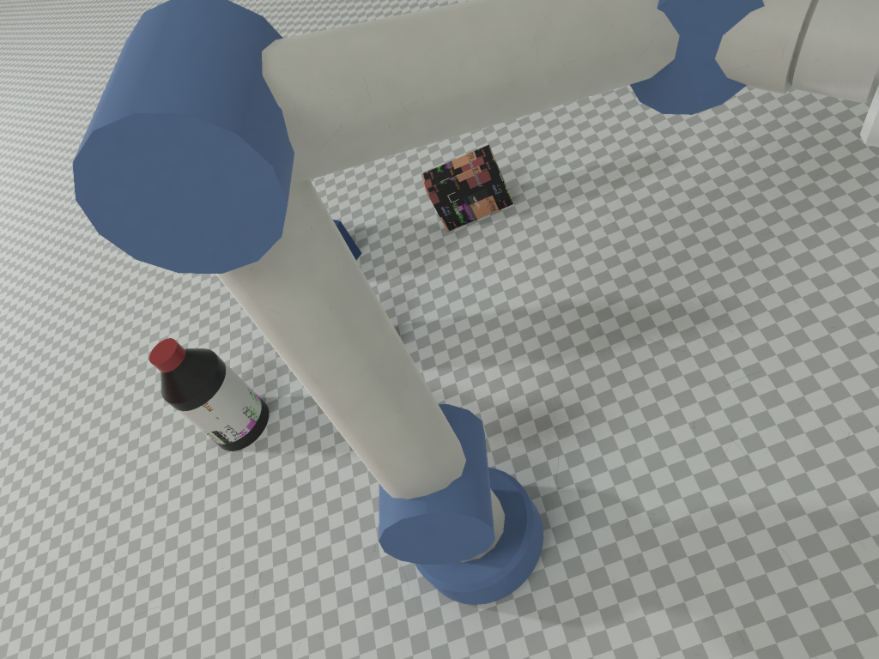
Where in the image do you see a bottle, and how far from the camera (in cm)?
(209,395), 72.3 cm

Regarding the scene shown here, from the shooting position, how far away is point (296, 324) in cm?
36.5

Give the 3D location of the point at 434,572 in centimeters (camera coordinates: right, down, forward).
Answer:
(-0.4, 18.3, 57.8)

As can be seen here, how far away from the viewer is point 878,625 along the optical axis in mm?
481

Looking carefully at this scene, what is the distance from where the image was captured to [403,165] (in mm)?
978

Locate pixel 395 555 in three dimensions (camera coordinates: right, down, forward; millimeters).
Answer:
(-31, 157, 531)

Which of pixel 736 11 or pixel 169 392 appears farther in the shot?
pixel 169 392

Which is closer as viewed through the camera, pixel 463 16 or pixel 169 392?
pixel 463 16

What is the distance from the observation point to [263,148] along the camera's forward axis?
0.280 metres

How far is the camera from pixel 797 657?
1.596 feet

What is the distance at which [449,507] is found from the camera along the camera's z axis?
0.491 metres

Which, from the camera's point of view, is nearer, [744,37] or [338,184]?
[744,37]

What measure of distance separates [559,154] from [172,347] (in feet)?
1.544

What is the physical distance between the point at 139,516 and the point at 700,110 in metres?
0.647

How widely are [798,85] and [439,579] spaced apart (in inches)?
15.96

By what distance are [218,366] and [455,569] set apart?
0.308 meters

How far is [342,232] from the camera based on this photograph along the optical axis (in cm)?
86.8

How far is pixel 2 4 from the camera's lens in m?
2.231
